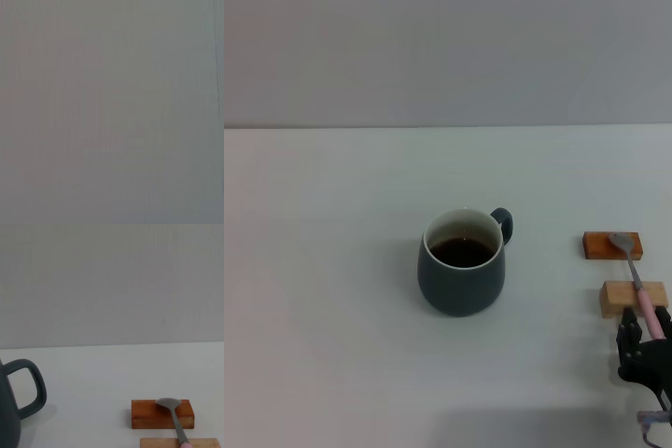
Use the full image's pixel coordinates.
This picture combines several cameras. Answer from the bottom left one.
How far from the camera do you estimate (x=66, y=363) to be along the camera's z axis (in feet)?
1.435

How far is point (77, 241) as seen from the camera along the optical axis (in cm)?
42.9

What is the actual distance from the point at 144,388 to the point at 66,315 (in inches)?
7.82

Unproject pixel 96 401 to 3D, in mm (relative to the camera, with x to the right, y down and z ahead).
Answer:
(-18, 77, 330)

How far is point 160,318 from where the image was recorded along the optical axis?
1.559 ft

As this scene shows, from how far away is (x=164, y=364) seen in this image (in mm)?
417

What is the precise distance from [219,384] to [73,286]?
262 millimetres

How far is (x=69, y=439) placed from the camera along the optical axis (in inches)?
10.65

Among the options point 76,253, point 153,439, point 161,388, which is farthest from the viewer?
point 76,253

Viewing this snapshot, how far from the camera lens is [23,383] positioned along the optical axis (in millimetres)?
383

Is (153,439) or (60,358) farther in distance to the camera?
(60,358)

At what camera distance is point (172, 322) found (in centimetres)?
47.7

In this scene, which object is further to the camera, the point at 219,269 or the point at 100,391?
the point at 219,269

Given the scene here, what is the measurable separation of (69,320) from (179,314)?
0.184 meters

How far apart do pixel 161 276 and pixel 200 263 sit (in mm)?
62

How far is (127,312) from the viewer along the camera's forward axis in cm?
47.2

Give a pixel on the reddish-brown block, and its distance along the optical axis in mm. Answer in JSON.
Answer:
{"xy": [163, 413], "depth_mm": 279}

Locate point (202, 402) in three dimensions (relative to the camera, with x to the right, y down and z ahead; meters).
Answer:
(0.102, 0.075, 0.319)
